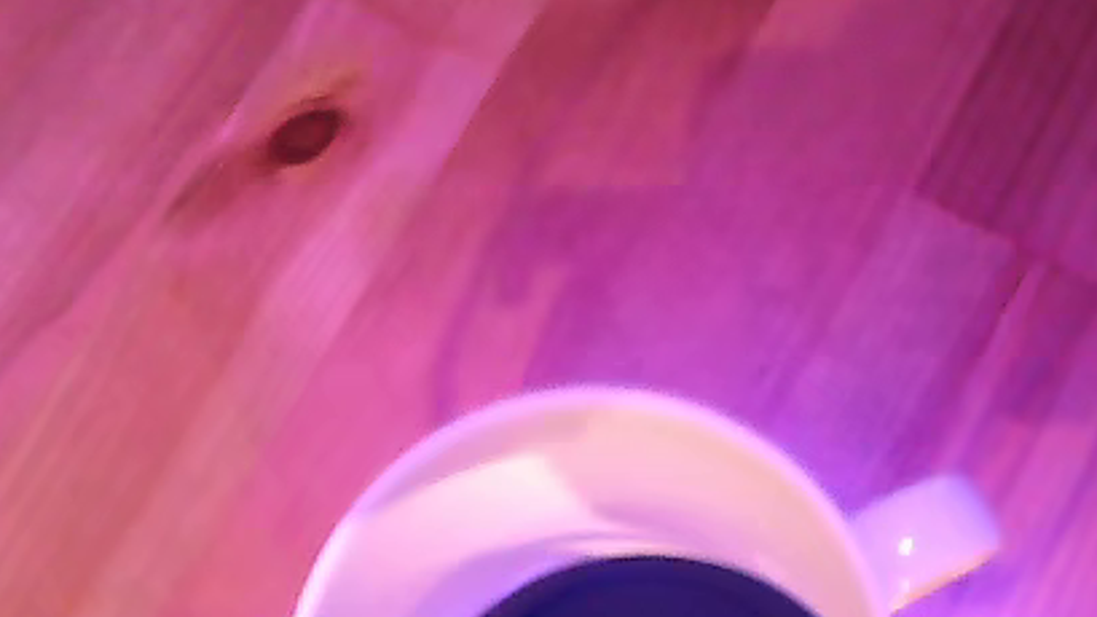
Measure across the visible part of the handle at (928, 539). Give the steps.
Actual size ~ 1.5 cm
Edge pixels: (904, 490), (950, 581)
Size in the image = sqrt((950 - 904)**2 + (581 - 490)**2) = 102 px
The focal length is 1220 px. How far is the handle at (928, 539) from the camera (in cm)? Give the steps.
Distance from the camera = focal length * actual size / size in the image = 1220 * 1.5 / 102 = 17.9 cm
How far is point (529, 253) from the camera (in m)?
0.254
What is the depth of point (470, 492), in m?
0.170
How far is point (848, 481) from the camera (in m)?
0.241
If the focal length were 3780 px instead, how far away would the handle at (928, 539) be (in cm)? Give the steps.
Distance from the camera = focal length * actual size / size in the image = 3780 * 1.5 / 102 = 55.6 cm
